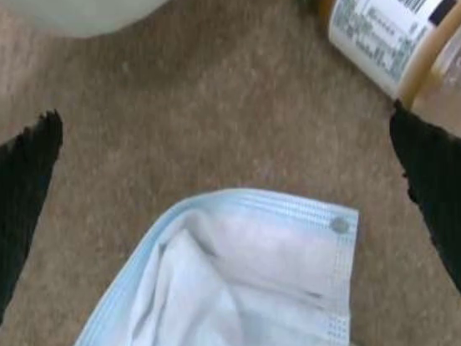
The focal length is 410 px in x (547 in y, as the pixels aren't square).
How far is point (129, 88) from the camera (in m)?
0.28
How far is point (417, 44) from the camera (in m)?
0.18
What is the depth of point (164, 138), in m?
0.26
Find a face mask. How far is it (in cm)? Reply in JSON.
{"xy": [227, 301], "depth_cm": 17.9}
